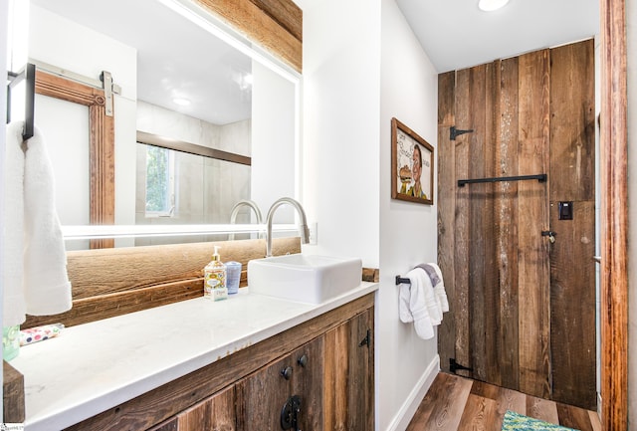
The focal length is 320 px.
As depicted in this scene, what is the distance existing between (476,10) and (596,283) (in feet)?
5.84

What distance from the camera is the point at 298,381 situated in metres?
1.01

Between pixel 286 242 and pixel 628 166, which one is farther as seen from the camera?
pixel 286 242

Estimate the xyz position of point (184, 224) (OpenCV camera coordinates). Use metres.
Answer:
(-0.54, 0.04, 1.27)

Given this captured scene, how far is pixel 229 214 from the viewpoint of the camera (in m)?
1.47

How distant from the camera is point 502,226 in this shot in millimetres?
2252

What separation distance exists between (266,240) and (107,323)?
755mm

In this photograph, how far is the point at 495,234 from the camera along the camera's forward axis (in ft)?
7.46

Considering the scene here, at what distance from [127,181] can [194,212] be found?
0.92ft

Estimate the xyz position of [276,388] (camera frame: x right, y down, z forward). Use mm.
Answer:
(-123, 505, 923)

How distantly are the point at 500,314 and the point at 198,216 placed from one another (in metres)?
2.13

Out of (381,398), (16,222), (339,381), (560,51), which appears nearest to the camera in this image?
(16,222)

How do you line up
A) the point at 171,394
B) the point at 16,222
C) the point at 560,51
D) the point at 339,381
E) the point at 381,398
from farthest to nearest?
1. the point at 560,51
2. the point at 381,398
3. the point at 339,381
4. the point at 171,394
5. the point at 16,222

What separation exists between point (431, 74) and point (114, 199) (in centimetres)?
226

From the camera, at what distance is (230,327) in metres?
0.88

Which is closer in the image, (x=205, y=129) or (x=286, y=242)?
(x=205, y=129)

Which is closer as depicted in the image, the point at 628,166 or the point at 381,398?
the point at 628,166

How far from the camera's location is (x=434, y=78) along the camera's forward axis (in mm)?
2449

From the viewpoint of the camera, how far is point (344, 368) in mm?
1259

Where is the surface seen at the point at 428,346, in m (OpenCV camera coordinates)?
(0.79, 0.95, 2.28)

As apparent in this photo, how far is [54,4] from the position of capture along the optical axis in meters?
0.92

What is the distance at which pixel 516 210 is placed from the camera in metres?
2.20

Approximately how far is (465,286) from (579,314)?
26.4 inches
